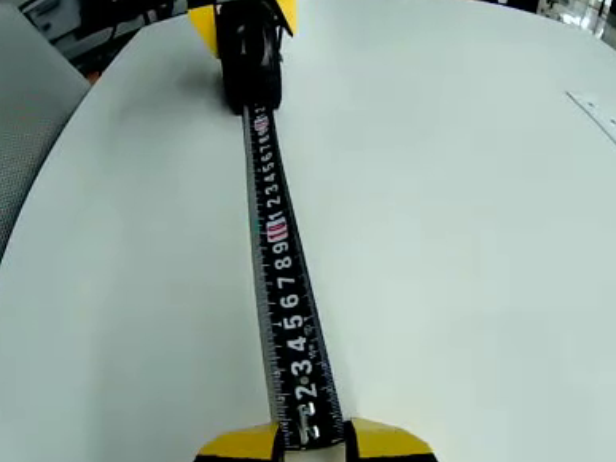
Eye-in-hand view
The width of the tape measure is 23 millimetres.
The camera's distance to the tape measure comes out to 125 millimetres.
